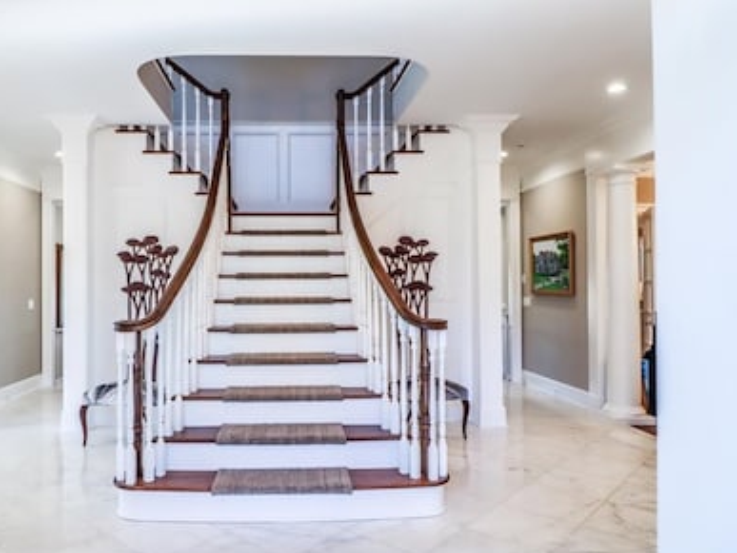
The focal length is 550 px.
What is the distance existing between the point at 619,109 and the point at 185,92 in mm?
3854

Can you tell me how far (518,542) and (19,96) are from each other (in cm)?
422

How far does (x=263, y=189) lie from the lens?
6.05 metres

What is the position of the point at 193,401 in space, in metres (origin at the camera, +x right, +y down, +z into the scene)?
(-1.04, 0.74, 3.13)

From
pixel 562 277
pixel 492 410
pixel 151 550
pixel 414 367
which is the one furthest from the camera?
pixel 562 277

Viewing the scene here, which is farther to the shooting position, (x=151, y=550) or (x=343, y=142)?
(x=343, y=142)

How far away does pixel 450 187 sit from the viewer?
17.5 ft

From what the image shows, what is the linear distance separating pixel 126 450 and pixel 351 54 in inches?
102

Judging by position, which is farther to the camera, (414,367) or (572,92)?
(572,92)

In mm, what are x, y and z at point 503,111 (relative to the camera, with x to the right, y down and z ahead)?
(1073, -1349, 4722)

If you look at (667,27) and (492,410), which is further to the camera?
(492,410)

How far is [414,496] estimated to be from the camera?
2864mm

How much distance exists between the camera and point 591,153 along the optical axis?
5.55m

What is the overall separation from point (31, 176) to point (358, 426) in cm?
506

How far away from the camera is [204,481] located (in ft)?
9.09

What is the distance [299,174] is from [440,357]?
12.4ft

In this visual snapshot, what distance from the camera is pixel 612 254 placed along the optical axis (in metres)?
5.37

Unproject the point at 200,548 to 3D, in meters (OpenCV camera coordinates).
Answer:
(-0.77, 1.23, 2.40)

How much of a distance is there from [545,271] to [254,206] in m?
3.37

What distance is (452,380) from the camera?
17.5 feet

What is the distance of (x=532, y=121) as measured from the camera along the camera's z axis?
199 inches

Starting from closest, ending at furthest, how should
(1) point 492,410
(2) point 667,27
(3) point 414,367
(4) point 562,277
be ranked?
(2) point 667,27
(3) point 414,367
(1) point 492,410
(4) point 562,277

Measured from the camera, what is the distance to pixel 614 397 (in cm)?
536
